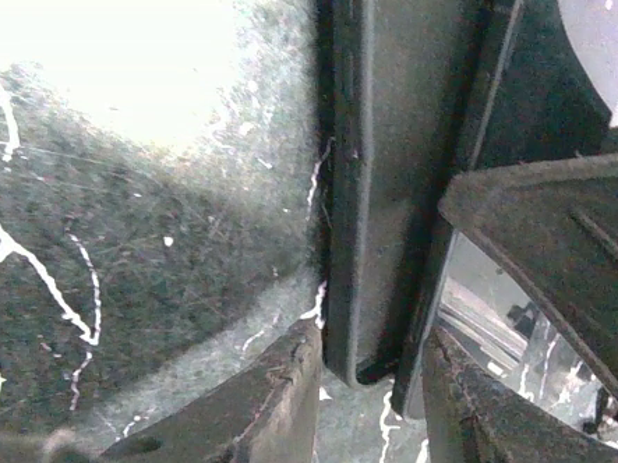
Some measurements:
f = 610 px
Q: Within 4 cm, is the end effector aimed at the phone seen at (x=568, y=23)? Yes or no?
A: No.
